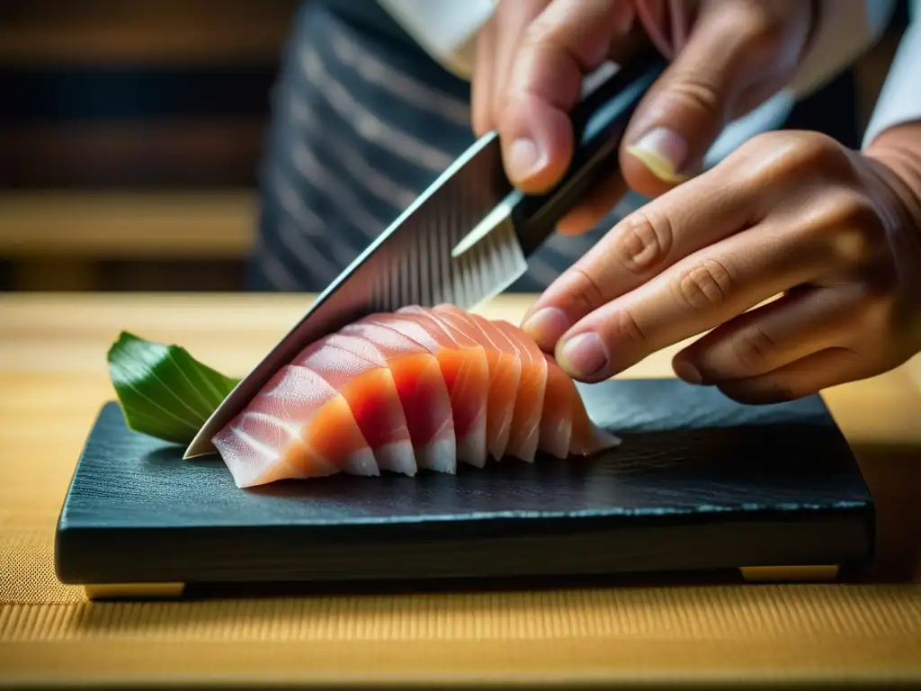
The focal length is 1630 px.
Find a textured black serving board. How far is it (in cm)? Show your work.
Location: (492, 511)
Edge pixels: (61, 528), (862, 484)
Span in the image = √((862 - 61)² + (528 - 484)²) = 802 px
Actual span ≈ 22.5 cm
Distance from the camera = focal length × actual span / span in the image = 1630 × 22.5 / 802 = 45.7 cm
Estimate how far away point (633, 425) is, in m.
0.53
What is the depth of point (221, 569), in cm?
44.6
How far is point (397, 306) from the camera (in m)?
0.53
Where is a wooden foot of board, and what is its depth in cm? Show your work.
Location: (791, 573)
Edge pixels: (741, 573), (837, 573)
Span in the image = 837 - 741 = 96 px
Actual span ≈ 2.7 cm
Distance from the camera = focal length × actual span / span in the image = 1630 × 2.7 / 96 = 45.8 cm
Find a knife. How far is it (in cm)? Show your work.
Location: (460, 232)
Edge pixels: (183, 457), (662, 70)
Span in the image = √((662 - 183)² + (457 - 70)²) = 616 px
Actual span ≈ 19.7 cm
Distance from the camera = focal length × actual span / span in the image = 1630 × 19.7 / 616 = 52.1 cm
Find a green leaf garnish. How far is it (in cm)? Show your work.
Location: (164, 388)
Edge pixels: (108, 354), (210, 415)
Span in the image = √((210 - 108)² + (415 - 354)²) = 119 px
Actual span ≈ 3.7 cm
Distance from the camera = focal length × actual span / span in the image = 1630 × 3.7 / 119 = 50.7 cm
